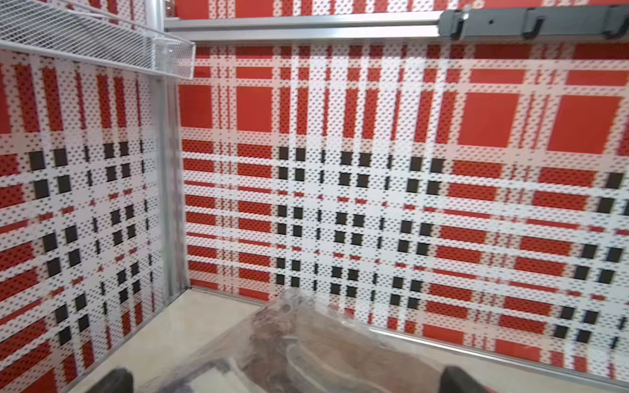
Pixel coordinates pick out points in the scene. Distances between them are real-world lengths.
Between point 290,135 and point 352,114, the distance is 112 mm.
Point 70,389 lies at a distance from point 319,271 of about 431 mm.
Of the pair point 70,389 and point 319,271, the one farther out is point 319,271.
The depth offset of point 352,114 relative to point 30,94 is 193 mm.
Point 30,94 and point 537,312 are 780 mm apart.
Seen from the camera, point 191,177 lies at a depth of 612 mm.
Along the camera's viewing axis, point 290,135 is 559 mm out.
